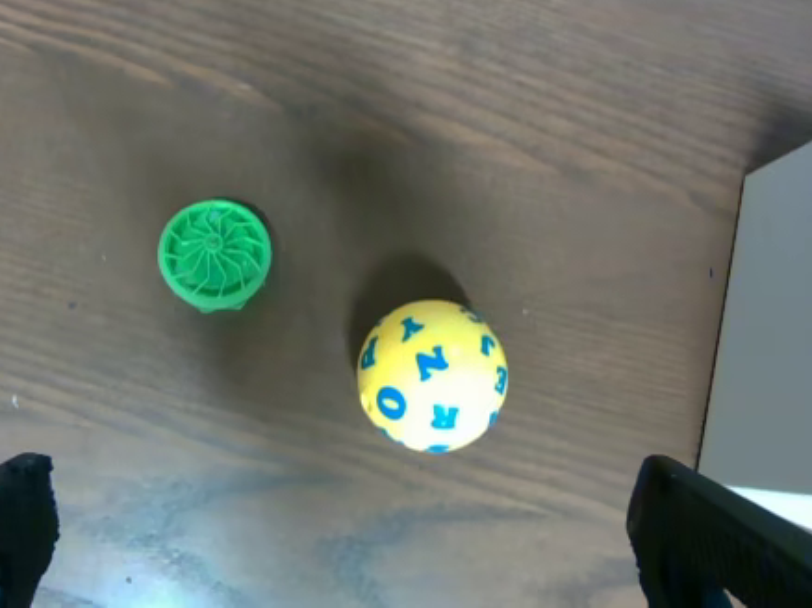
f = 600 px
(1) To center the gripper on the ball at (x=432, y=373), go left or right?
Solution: Right
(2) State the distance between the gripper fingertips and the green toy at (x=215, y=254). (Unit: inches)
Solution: 7.7 inches
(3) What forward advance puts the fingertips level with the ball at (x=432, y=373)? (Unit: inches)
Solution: 5.0 inches
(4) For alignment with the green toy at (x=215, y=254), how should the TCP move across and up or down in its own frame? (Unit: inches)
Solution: Left by 2.2 inches, then down by 1.6 inches
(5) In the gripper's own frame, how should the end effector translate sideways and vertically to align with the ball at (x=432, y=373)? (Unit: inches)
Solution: Right by 1.5 inches, then down by 2.7 inches
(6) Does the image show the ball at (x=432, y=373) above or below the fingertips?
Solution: Above
